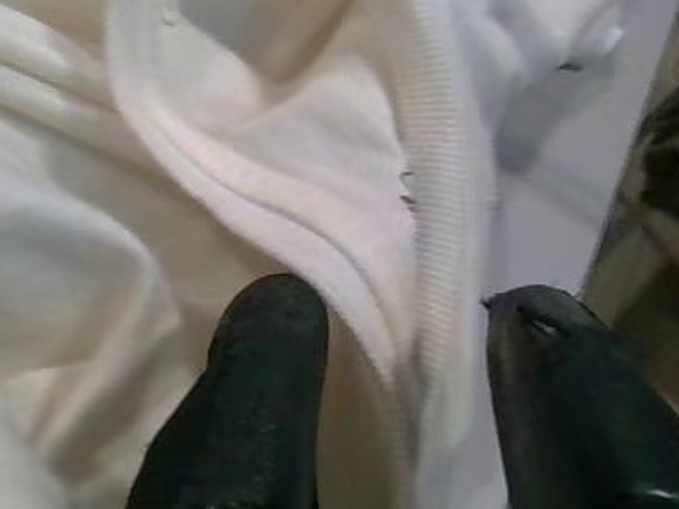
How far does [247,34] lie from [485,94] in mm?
72

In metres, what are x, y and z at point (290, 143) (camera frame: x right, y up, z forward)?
(-0.009, 0.019, 0.120)

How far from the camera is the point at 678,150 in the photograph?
0.86 metres

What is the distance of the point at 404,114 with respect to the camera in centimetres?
12.7

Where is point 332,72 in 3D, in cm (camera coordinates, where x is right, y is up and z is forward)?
(-0.1, 3.5, 13.0)

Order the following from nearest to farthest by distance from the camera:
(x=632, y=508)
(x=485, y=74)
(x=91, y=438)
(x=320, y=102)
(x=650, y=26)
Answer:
1. (x=632, y=508)
2. (x=91, y=438)
3. (x=320, y=102)
4. (x=485, y=74)
5. (x=650, y=26)

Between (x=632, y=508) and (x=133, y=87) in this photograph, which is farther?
(x=133, y=87)

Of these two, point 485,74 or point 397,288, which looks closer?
point 397,288

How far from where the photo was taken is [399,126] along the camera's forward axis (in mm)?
127

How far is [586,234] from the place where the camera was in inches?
8.20

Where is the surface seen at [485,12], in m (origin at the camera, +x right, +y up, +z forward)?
(0.041, 0.068, 0.193)

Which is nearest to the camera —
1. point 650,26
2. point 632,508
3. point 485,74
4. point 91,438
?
point 632,508

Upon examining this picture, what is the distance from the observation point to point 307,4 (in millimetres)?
137

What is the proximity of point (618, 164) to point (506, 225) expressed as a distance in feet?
0.21

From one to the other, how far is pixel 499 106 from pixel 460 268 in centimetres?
9.6

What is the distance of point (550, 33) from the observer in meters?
0.22

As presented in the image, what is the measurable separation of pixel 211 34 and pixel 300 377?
8.7cm

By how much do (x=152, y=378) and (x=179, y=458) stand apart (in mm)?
45

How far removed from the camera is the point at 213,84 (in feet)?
0.43

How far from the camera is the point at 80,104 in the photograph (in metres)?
0.12

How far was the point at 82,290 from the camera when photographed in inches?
4.21
